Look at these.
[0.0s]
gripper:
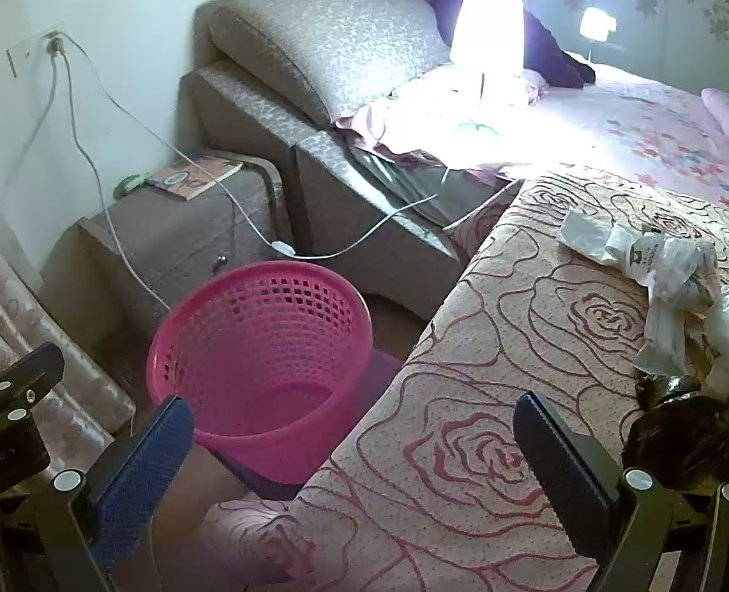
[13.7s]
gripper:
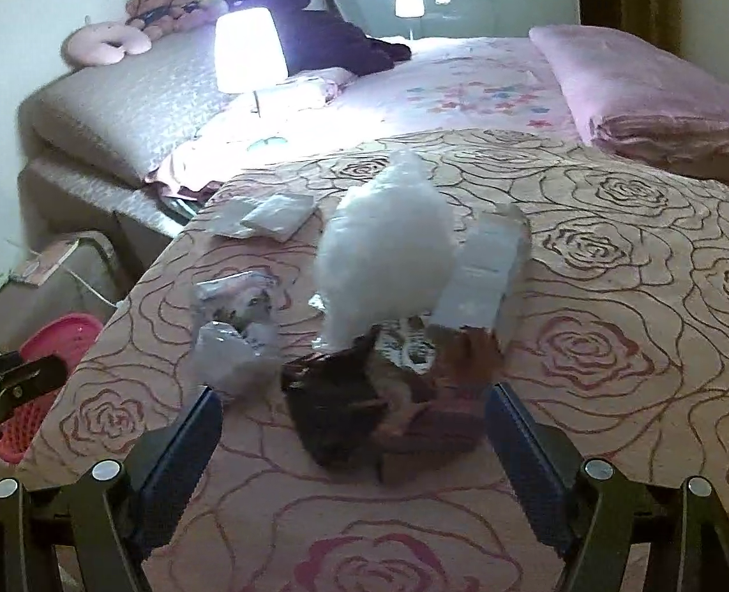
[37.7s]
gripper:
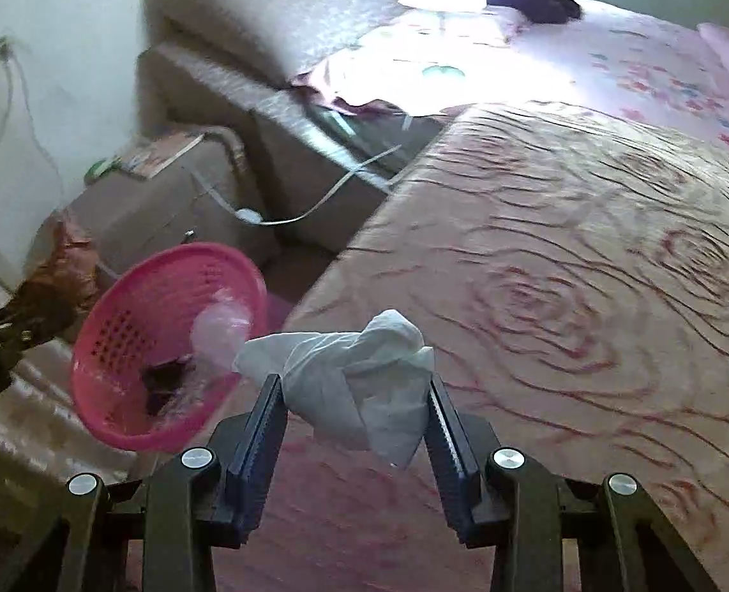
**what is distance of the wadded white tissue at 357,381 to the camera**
~10.7 centimetres.

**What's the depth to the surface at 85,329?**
~31.6 centimetres.

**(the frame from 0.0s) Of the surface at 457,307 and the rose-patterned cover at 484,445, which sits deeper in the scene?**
The surface at 457,307.

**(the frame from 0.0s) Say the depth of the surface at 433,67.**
~117.6 centimetres.

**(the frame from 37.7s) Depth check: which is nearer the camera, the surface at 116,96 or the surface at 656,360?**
The surface at 656,360.

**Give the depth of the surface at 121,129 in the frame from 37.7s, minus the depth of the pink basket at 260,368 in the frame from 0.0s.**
42.6 centimetres.

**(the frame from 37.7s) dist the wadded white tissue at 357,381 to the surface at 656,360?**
~15.6 centimetres.

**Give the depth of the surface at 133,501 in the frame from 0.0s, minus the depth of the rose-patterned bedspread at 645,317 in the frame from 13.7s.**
-13.3 centimetres.

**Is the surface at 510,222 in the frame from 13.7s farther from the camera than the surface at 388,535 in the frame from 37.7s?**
Yes.

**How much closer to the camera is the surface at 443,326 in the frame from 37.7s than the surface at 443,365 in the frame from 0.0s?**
3.2 centimetres.

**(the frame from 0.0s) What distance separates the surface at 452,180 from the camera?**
~79.8 centimetres.

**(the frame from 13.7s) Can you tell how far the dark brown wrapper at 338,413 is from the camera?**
~16.5 centimetres.

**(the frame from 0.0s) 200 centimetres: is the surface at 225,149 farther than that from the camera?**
No.

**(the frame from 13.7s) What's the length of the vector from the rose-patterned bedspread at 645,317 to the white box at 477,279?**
~11.8 centimetres.

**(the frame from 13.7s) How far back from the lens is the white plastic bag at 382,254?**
~19.5 centimetres.

